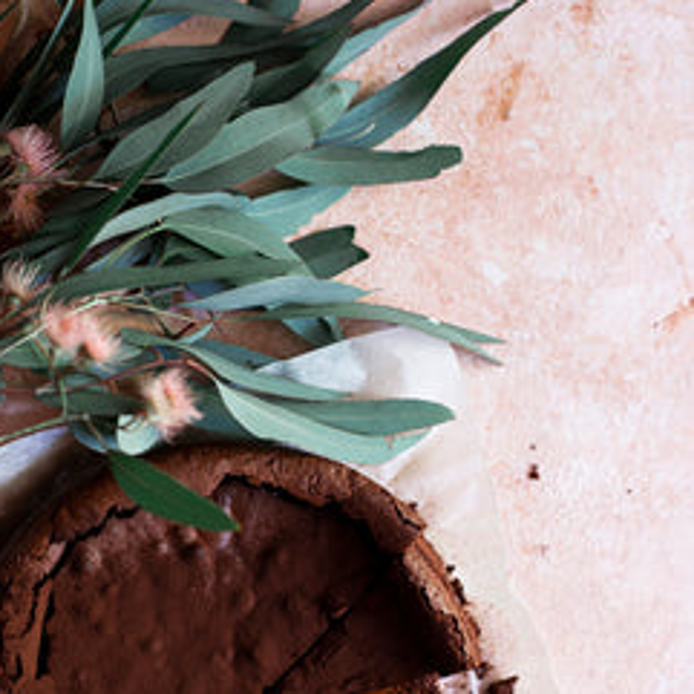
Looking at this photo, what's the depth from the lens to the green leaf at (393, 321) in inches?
~31.5 in
